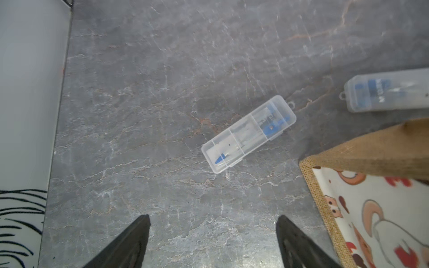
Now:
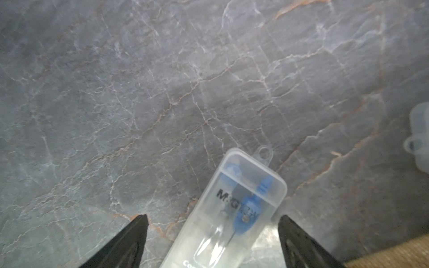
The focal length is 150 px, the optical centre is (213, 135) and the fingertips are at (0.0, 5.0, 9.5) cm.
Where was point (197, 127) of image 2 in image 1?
[243, 80]
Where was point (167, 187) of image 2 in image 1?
[223, 106]
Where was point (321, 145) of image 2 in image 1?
[302, 95]
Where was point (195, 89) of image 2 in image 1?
[245, 63]
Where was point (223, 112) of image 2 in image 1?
[257, 75]
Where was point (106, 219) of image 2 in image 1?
[186, 119]
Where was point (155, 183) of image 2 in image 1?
[217, 104]
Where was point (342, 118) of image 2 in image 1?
[312, 84]
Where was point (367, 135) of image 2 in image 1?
[325, 93]
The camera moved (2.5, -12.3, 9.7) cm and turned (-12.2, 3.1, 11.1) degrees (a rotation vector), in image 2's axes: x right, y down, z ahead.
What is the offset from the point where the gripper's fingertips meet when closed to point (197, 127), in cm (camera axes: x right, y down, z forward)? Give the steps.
Same point in image 1: (243, 80)
Lens distortion: small, but non-square pixels can throw off triangulation
Depth by eye ≈ 10.6 cm
Right of the camera = (x − centre x) × depth / focal length = (197 − 213) × 10.6 / 150 = -1.1 cm
Down from the camera = (y − centre y) × depth / focal length = (127 − 135) × 10.6 / 150 = -0.6 cm
From the fingertips = (right, down, depth) − fingertips = (-1.1, -0.6, 10.6) − (0.0, 5.0, 9.5) = (-1.1, -5.6, 1.1) cm
Between the fingers? no
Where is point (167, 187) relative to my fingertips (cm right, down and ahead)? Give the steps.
Same point in image 1: (223, 106)
Lens distortion: small
Without the rotation = (223, 106) rotated by (12.2, -3.1, -11.1) degrees = (206, 70)
Shift in y = 70 − 187 = -117 px
Pixels from centre = 70 − 135 = -65 px
Depth = (focal length × move down − pixels from centre × move ahead) / shift = (150 × (-12.3) − (-65) × 9.7) / (-117) = (-1845 − (-630.5)) / (-117) = -1214.5 / (-117) = 10.4 cm
Right of the camera ≈ -3.1 cm
Down from the camera ≈ 3.3 cm
From the fingertips = (right, down, depth) − fingertips = (-3.1, 3.3, 10.4) − (0.0, 5.0, 9.5) = (-3.1, -1.7, 0.9) cm
Between the fingers? maybe
